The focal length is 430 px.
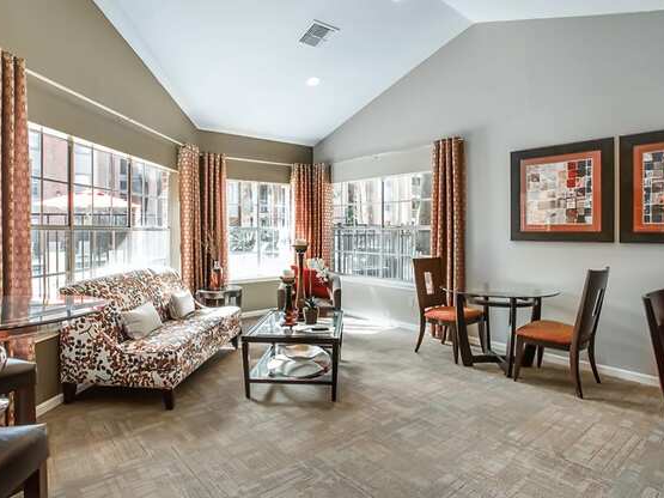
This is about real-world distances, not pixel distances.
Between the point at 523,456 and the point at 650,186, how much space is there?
244 cm

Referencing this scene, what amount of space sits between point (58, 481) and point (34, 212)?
1.90 m

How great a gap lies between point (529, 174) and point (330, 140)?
306 cm

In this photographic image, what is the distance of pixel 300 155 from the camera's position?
6.63 metres

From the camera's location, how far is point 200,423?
2808 mm

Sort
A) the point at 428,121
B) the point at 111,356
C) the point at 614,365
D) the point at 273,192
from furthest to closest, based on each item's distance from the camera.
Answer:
the point at 273,192, the point at 428,121, the point at 614,365, the point at 111,356

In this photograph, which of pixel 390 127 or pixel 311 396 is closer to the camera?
pixel 311 396

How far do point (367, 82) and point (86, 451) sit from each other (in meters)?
4.61

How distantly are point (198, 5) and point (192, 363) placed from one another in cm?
287

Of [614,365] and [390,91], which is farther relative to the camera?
[390,91]

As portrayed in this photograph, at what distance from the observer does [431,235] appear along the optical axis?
16.4ft

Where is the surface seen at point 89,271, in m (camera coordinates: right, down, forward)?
(-2.14, 0.19, 3.75)

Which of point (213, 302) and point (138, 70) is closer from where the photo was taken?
point (138, 70)

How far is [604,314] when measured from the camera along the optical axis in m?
3.79

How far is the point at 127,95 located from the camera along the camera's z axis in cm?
395

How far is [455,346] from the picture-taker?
13.3ft

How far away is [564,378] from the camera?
3675 mm

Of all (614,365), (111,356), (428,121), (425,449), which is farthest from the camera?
(428,121)

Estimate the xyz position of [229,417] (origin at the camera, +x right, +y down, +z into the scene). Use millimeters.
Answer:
(-694, 1132, 2898)

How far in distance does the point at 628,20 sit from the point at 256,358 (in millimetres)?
4300

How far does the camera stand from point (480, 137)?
4573mm

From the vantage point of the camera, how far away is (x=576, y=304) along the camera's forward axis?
13.0 feet

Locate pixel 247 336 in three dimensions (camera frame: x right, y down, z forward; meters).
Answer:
(-0.64, 0.66, 3.23)
